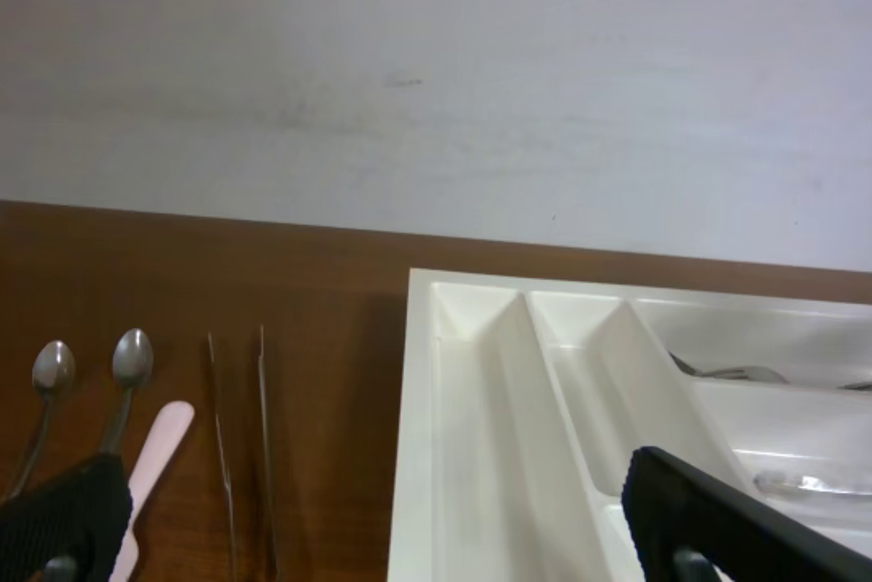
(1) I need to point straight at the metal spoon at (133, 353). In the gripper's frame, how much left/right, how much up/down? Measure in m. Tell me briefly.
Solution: Move 0.177 m left and 0.131 m down.
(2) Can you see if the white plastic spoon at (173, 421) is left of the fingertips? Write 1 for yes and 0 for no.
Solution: 1
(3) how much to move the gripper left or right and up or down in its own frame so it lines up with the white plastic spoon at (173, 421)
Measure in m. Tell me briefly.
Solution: Go 0.133 m left and 0.148 m down.
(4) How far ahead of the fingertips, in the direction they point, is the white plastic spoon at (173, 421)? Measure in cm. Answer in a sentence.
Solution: The approach depth from the fingertips to the white plastic spoon at (173, 421) is about 19.2 cm.
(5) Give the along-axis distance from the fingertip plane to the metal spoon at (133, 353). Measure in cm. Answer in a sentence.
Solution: The forward distance from the fingertips along the gripper's pointing direction to the metal spoon at (133, 353) is 24.4 cm.
